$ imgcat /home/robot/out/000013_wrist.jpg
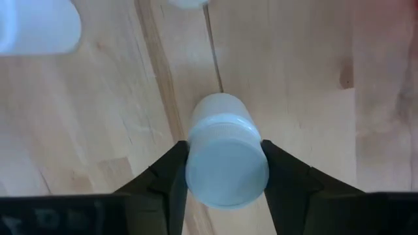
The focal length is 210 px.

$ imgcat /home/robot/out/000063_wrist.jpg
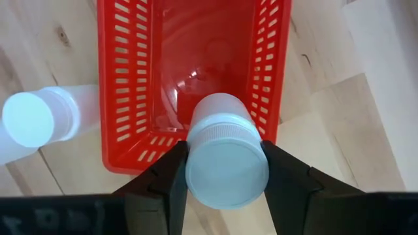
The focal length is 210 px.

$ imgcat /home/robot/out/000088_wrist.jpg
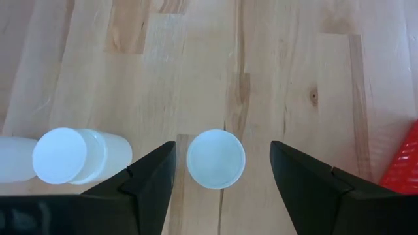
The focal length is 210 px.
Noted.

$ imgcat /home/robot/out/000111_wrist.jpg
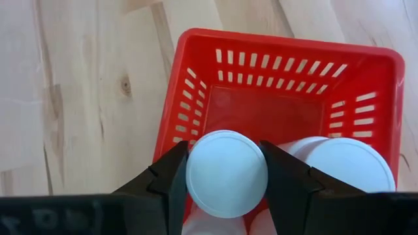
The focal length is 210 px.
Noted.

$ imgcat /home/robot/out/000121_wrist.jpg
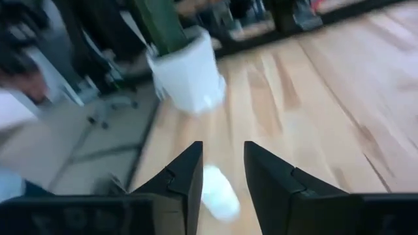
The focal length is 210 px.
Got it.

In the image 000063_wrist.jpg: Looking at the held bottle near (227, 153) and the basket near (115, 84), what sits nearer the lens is the held bottle.
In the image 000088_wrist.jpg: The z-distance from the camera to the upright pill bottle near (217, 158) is 12.7 cm.
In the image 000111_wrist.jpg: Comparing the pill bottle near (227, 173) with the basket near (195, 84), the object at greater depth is the basket.
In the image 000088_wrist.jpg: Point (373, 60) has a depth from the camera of 20.5 cm.
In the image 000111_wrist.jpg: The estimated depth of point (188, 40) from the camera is 11.6 cm.
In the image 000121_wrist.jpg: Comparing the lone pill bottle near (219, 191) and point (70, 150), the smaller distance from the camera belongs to the lone pill bottle near (219, 191).
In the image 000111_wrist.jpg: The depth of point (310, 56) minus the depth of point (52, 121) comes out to -7.3 cm.
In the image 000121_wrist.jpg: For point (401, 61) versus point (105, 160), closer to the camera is point (401, 61).
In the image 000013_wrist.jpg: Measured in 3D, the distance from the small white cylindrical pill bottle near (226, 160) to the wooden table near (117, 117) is 11.2 cm.
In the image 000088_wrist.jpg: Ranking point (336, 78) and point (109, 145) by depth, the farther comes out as point (336, 78).
